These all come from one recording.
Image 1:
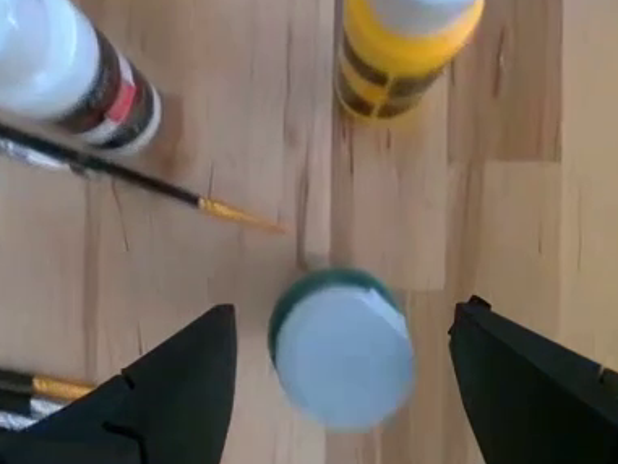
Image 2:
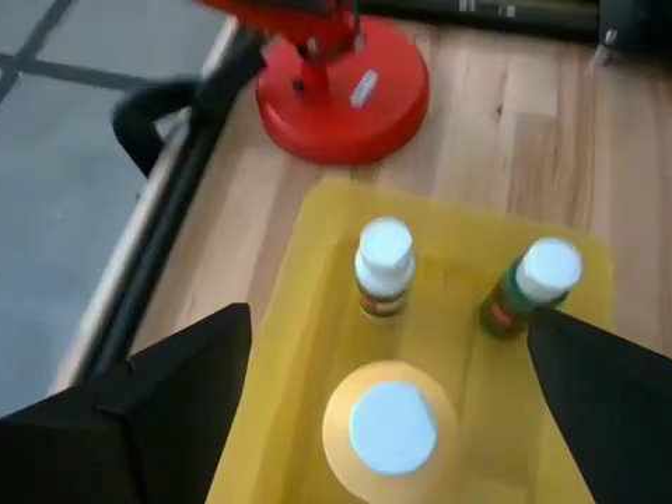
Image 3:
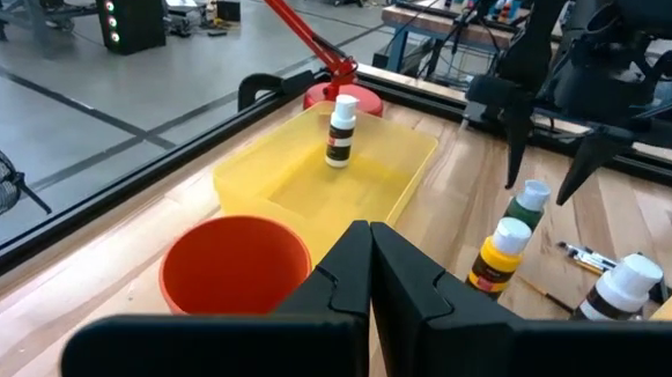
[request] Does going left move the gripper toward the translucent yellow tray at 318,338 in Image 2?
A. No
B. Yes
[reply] B
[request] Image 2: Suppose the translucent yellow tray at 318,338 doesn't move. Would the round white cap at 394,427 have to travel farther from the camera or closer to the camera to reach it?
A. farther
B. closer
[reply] A
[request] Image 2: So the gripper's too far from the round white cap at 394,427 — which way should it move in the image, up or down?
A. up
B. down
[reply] B
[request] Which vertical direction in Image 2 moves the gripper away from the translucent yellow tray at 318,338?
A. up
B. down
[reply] A
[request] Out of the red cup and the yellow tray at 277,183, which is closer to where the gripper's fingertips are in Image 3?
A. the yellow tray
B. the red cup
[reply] B
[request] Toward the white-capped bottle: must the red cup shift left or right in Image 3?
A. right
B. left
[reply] A
